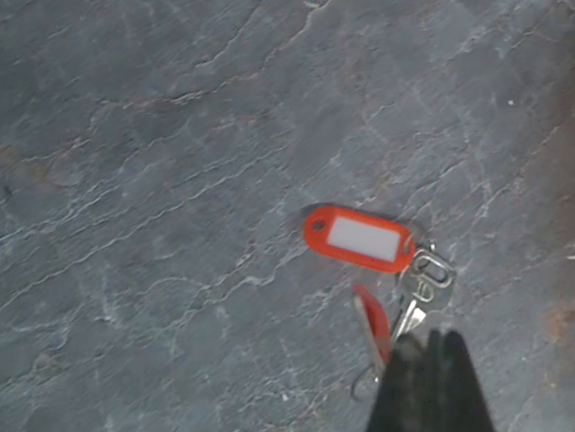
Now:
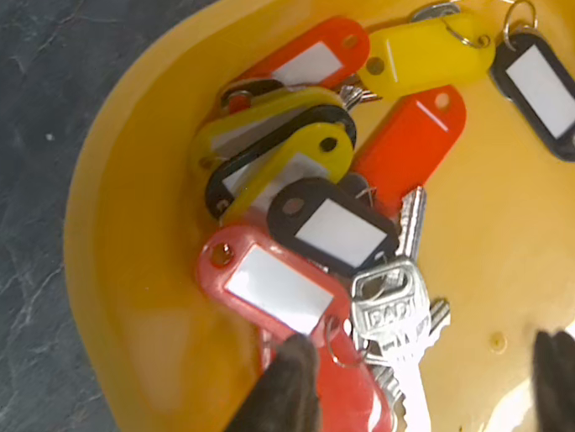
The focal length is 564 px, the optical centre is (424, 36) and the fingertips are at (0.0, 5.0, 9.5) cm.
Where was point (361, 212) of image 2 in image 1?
out of view
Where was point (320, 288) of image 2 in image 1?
out of view
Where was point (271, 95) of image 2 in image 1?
out of view
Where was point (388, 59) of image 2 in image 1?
out of view
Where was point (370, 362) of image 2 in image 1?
out of view
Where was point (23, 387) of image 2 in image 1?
[477, 257]
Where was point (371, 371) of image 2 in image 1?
out of view
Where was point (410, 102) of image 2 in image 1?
out of view
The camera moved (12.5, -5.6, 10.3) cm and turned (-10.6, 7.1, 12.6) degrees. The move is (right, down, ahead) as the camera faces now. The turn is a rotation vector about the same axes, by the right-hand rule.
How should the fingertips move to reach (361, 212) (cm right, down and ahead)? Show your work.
Match in image 1: out of view, so can't triangulate
Depth by eye ~ 17.1 cm
Right of the camera ~ -1.9 cm
Down from the camera ~ 5.0 cm
From the fingertips = (right, down, depth) - fingertips = (-1.9, 5.0, 17.1) - (0.0, 5.0, 9.5) = (-1.9, 0.0, 7.6) cm
Would the fingertips close on that exact spot? no
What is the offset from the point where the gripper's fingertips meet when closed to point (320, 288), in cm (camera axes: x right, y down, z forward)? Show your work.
Match in image 1: out of view, so can't triangulate
Depth by eye ~ 16.8 cm
Right of the camera ~ -3.1 cm
Down from the camera ~ 7.0 cm
From the fingertips = (right, down, depth) - fingertips = (-3.1, 7.0, 16.8) - (0.0, 5.0, 9.5) = (-3.1, 2.0, 7.3) cm
Would the fingertips close on that exact spot? no
